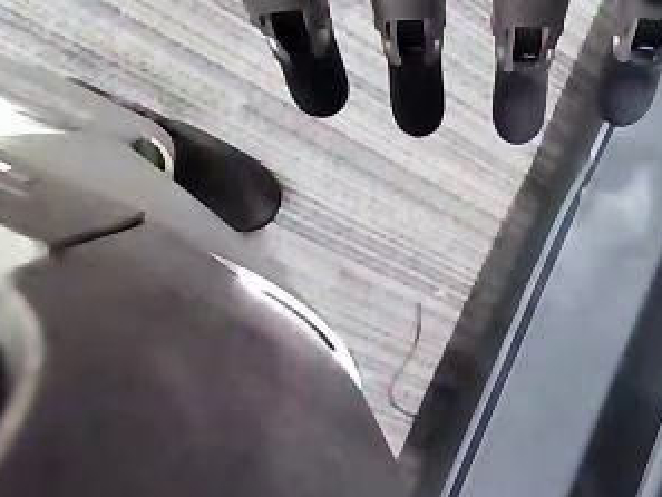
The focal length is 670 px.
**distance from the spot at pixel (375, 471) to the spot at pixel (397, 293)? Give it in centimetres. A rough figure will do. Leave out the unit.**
53

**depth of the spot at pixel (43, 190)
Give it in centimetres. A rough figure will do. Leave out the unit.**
20

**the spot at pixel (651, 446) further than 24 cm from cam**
Yes

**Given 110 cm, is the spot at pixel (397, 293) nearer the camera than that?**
Yes

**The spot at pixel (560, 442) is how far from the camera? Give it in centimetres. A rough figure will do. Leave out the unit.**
53

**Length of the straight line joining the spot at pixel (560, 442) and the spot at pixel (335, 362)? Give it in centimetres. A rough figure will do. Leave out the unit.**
42

